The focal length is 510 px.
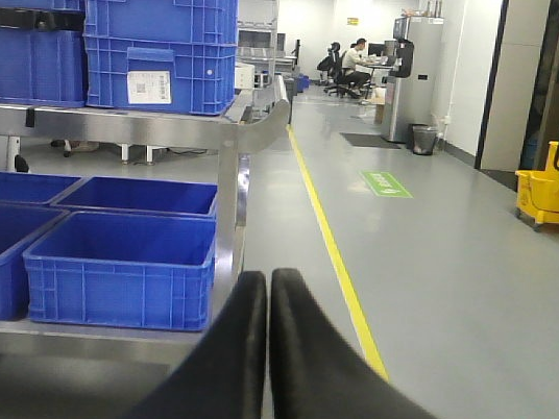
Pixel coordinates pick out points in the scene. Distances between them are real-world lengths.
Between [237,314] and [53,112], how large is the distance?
3.261 feet

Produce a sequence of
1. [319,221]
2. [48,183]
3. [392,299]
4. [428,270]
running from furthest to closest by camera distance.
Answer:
[319,221]
[428,270]
[392,299]
[48,183]

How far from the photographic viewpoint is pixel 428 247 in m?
2.867

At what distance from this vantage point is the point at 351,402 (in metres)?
0.068

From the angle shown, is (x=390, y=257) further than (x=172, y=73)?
Yes

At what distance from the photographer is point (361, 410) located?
6.7 cm

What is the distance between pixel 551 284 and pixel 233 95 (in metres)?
1.984

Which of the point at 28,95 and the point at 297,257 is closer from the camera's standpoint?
the point at 28,95

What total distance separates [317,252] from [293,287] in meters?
2.579

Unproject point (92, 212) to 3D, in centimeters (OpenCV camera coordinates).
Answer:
(-50.9, 0.7, 140.2)

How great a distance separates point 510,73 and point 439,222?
6.788ft

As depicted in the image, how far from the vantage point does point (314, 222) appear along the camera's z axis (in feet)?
10.187

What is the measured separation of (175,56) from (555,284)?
2.244 meters

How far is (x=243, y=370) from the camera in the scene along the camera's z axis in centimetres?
7.7

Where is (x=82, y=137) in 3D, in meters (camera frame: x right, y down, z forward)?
(-0.373, -0.138, 0.970)

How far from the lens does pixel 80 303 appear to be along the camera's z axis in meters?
1.149

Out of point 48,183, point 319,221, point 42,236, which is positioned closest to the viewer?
point 42,236

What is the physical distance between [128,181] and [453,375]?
125.3 cm

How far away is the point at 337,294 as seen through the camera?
7.405 ft

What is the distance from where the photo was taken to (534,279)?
259.9 centimetres

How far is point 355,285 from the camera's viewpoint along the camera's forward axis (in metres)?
2.359

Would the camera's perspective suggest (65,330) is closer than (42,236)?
Yes

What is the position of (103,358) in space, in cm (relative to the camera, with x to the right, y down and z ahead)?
(-37.4, 31.5, 111.9)
